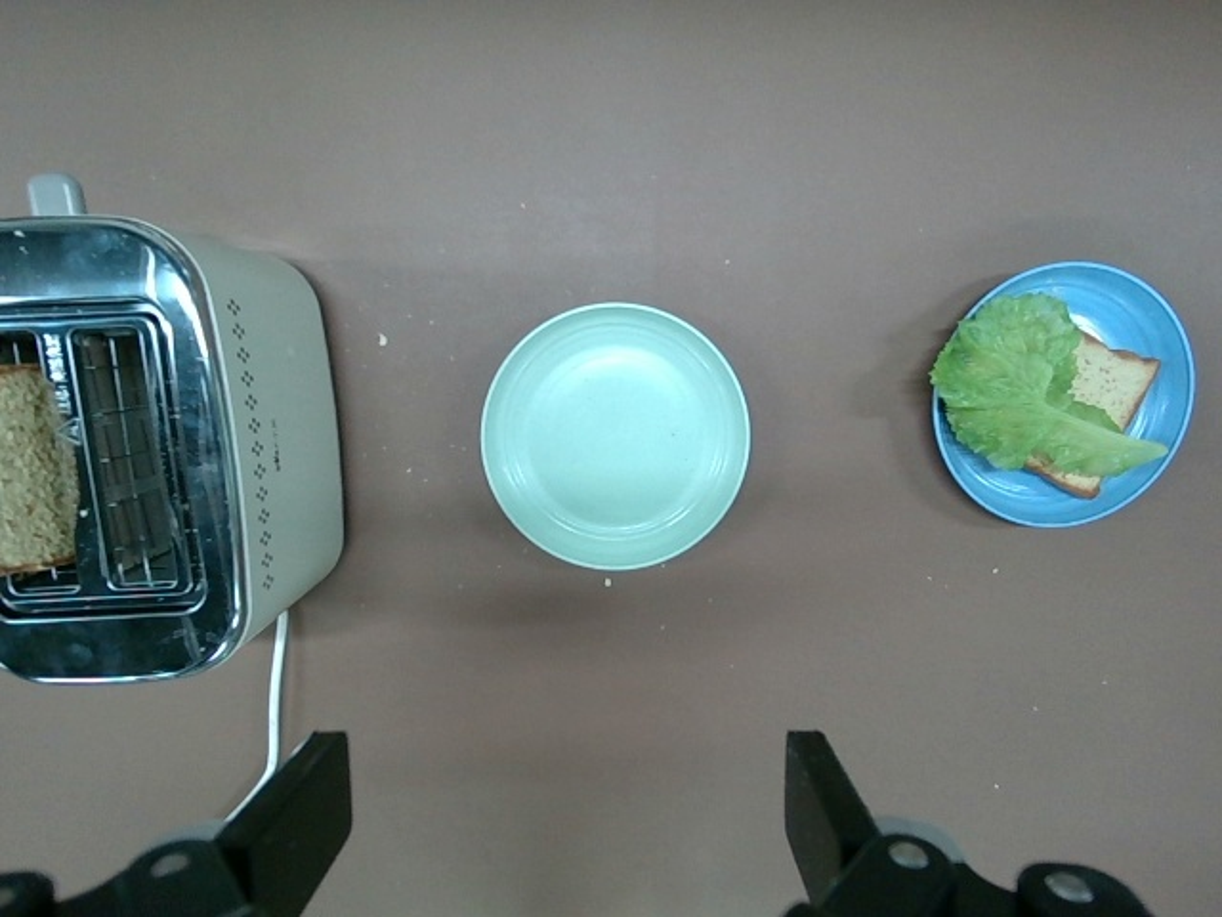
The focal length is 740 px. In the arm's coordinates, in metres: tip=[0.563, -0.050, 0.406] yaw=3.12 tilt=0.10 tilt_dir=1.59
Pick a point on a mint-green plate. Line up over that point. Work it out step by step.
Mint-green plate: at (617, 428)
Spot straight below the gripper: (601, 446)
Offset right in the picture ~ 0.013 m
Offset up in the picture ~ 0.013 m
Picture right, in the arm's axes = (cos(yaw), sin(yaw)) = (cos(3.12), sin(3.12)) = (-1.000, 0.022)
Picture up, in the arm's axes = (-sin(yaw), cos(yaw)) = (-0.022, -1.000)
Move = offset right * picture right + offset up * picture up = 0.013 * (-1.000, 0.022) + 0.013 * (-0.022, -1.000) = (-0.013, -0.013) m
Target = tip + move = (0.563, -0.050) + (-0.013, -0.013) = (0.550, -0.063) m
Length of the move = sqrt((-0.013)**2 + (-0.013)**2) = 0.018 m
Lined up before the move (within 0.02 m)? 0.018 < 0.02, so yes
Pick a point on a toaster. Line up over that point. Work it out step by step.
Toaster: at (180, 344)
Spot straight below the gripper: (601, 446)
Offset right in the picture ~ -0.210 m
Offset up in the picture ~ 0.087 m
Picture right, in the arm's axes = (cos(yaw), sin(yaw)) = (cos(3.12), sin(3.12)) = (-1.000, 0.022)
Picture up, in the arm's axes = (-sin(yaw), cos(yaw)) = (-0.022, -1.000)
Move = offset right * picture right + offset up * picture up = -0.210 * (-1.000, 0.022) + 0.087 * (-0.022, -1.000) = (0.208, -0.092) m
Target = tip + move = (0.563, -0.050) + (0.208, -0.092) = (0.771, -0.142) m
Length of the move = sqrt(0.208**2 + (-0.092)**2) = 0.227 m
Lined up before the move (within 0.02 m)? 0.227 >= 0.02, so no
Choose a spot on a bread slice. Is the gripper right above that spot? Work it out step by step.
Bread slice: at (41, 491)
Spot straight below the gripper: (601, 446)
Offset right in the picture ~ -0.292 m
Offset up in the picture ~ 0.013 m (measured in the arm's xy plane; from this camera angle, the point appears below the landing spot)
Picture right, in the arm's axes = (cos(yaw), sin(yaw)) = (cos(3.12), sin(3.12)) = (-1.000, 0.022)
Picture up, in the arm's axes = (-sin(yaw), cos(yaw)) = (-0.022, -1.000)
Move = offset right * picture right + offset up * picture up = -0.292 * (-1.000, 0.022) + 0.013 * (-0.022, -1.000) = (0.292, -0.019) m
Target = tip + move = (0.563, -0.050) + (0.292, -0.019) = (0.855, -0.069) m
Length of the move = sqrt(0.292**2 + (-0.019)**2) = 0.293 m
Lined up (within 0.02 m)? 0.293 >= 0.02, so no
